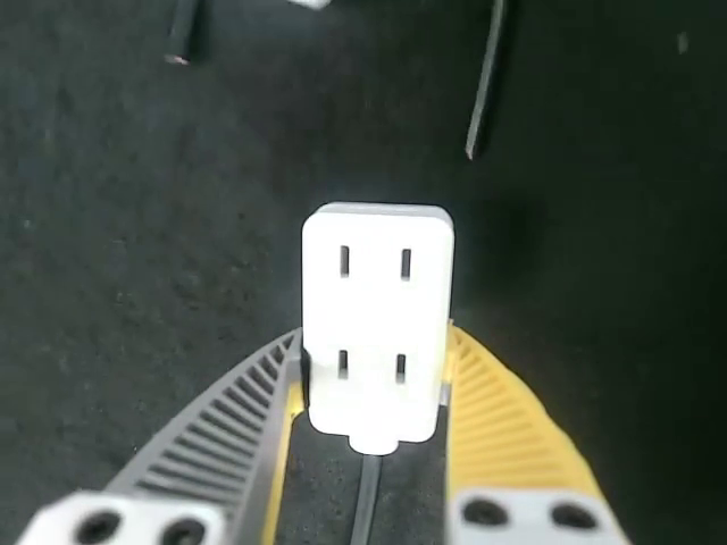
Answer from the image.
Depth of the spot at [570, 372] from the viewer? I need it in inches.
About 5.5 inches
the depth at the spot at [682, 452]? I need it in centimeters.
About 14.0 centimeters
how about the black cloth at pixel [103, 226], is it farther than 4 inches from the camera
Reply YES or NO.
YES
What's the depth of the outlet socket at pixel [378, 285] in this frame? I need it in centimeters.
About 10.6 centimeters
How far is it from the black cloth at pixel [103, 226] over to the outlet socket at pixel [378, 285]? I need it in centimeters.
About 8.4 centimeters
